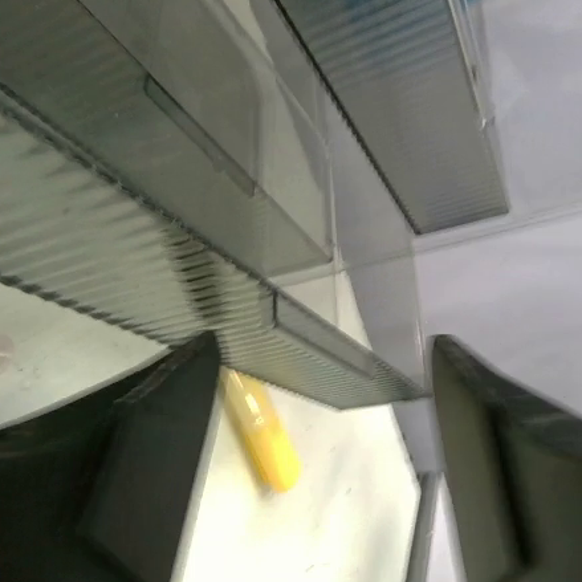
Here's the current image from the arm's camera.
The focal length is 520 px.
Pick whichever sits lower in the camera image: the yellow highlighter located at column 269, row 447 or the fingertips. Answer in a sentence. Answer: In the camera image, the yellow highlighter located at column 269, row 447 appears lower than the fingertips.
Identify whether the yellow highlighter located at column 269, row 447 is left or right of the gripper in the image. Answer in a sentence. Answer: In the photo, the yellow highlighter located at column 269, row 447 is found to the left of the gripper.
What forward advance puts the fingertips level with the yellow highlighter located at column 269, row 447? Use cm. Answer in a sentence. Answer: Counting only the direction the gripper points, the yellow highlighter located at column 269, row 447 is ahead of the jaw tips by 2.7 centimetres.
